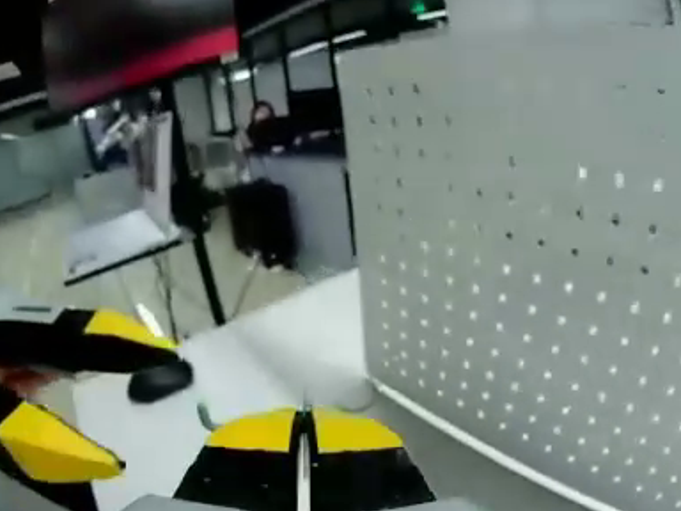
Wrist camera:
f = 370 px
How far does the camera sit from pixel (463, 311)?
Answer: 30.6 cm
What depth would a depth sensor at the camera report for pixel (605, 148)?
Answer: 17.4 cm
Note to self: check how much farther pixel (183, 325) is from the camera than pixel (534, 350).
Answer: 183.7 cm
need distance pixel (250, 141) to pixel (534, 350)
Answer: 284.3 cm
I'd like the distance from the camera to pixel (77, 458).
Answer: 8.7 cm
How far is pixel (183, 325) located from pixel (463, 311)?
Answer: 210.5 cm
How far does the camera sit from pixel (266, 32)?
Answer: 441.3 cm
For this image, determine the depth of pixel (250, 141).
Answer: 279.3 cm
